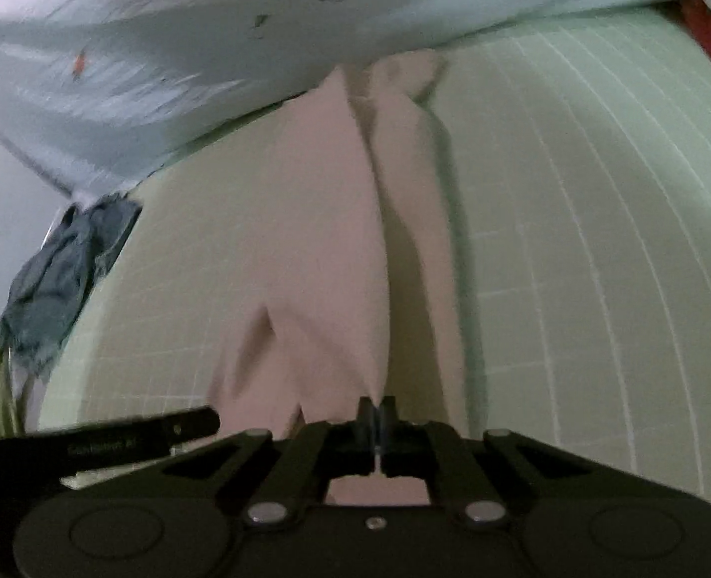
- What depth would a depth sensor at the camera report for the point at (526, 375)? Roughly is fine. Tell me briefly.
- The camera is 0.17 metres from the point at (526, 375).
- What depth would a depth sensor at the camera report for the point at (493, 59)? Roughly is fine. Tell me briefly.
- The camera is 0.36 metres from the point at (493, 59).
- What depth would a depth sensor at the camera report for the point at (507, 127)? Roughly is fine. Tell me briefly.
- The camera is 0.28 metres from the point at (507, 127).
- What depth would a depth sensor at the camera report for the point at (567, 349)? Roughly is fine. Tell me briefly.
- The camera is 0.17 metres from the point at (567, 349).
- What depth would a depth sensor at the camera report for the point at (204, 30)? Roughly is fine. Tell me briefly.
- The camera is 0.41 metres from the point at (204, 30).
- What depth would a depth sensor at the camera report for the point at (61, 307)? Roughly is fine. Tell me briefly.
- The camera is 0.53 metres from the point at (61, 307).
